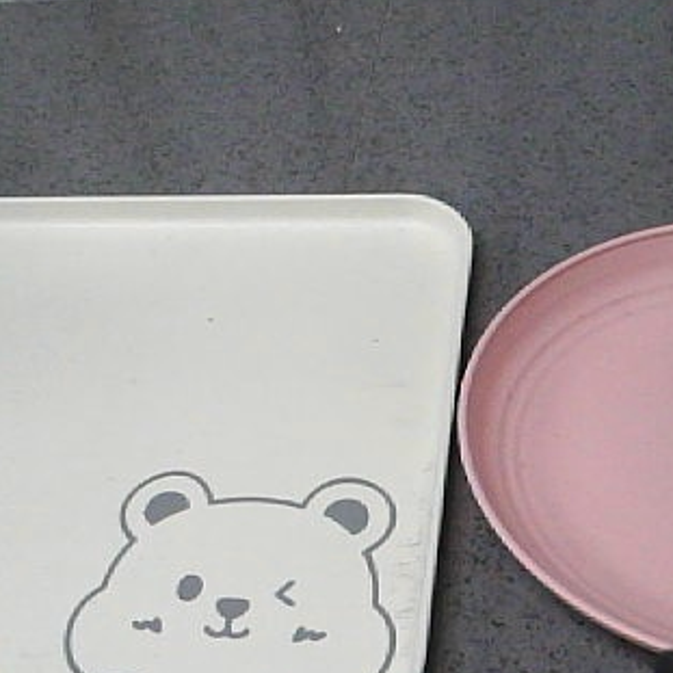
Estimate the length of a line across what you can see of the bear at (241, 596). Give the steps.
Physical span ≈ 10.5 cm
Edge pixels: (98, 584), (385, 609)
Span in pixels = √((385 - 98)² + (609 - 584)²) = 288 px
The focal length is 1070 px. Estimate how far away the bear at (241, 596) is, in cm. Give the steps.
Depth = focal length · physical span / span in pixels = 1070 · 10.5 / 288 = 39.0 cm
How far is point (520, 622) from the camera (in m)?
0.36
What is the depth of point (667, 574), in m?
0.35
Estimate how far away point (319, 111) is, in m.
0.57
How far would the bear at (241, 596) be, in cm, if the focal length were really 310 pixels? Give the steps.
Depth = focal length · physical span / span in pixels = 310 · 10.5 / 288 = 11.3 cm
